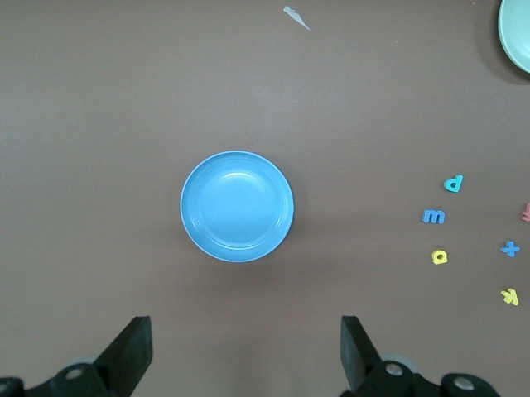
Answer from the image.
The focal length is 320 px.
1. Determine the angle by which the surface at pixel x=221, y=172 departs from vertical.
80°
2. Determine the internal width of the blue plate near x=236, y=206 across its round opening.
185mm
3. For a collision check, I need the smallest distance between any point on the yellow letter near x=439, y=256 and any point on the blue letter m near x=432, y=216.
50mm
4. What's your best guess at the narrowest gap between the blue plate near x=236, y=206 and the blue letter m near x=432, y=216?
237mm
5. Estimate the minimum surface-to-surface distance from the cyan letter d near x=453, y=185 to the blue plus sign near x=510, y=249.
140mm
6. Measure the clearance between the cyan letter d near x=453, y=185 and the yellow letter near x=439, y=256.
109mm
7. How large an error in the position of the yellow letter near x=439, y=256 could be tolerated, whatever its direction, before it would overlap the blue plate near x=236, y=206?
271mm
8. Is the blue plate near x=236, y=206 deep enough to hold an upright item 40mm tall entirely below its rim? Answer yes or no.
No
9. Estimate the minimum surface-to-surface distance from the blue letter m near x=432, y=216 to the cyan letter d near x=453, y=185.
38mm
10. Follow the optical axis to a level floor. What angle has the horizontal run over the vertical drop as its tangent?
8°
